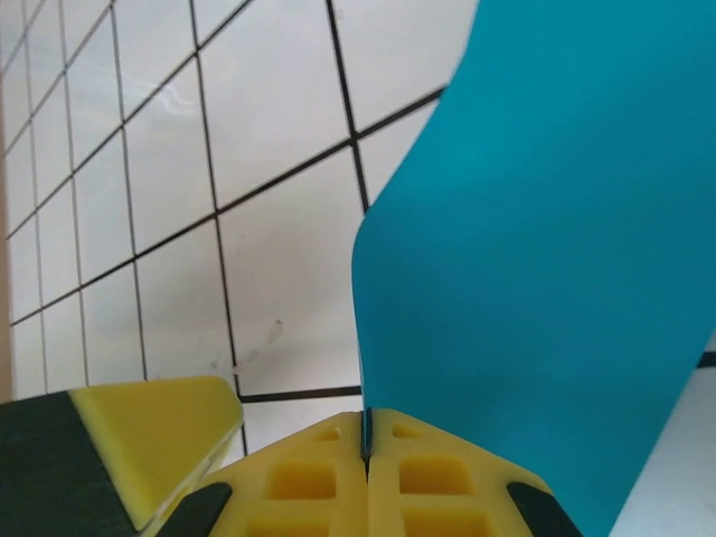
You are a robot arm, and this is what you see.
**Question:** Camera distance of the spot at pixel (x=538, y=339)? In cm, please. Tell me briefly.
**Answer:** Depth: 12.7 centimeters.

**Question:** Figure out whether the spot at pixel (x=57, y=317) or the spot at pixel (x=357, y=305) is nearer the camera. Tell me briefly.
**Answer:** The spot at pixel (x=357, y=305), by the look of it.

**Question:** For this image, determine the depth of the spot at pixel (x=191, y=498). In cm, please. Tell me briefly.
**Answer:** Approximately 6.1 centimeters.

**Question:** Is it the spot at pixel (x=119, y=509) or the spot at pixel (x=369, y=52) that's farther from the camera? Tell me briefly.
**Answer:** The spot at pixel (x=369, y=52) is the more distant one.

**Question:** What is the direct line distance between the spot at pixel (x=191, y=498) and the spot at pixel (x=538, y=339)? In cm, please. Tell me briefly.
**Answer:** Close to 10.1 centimeters.

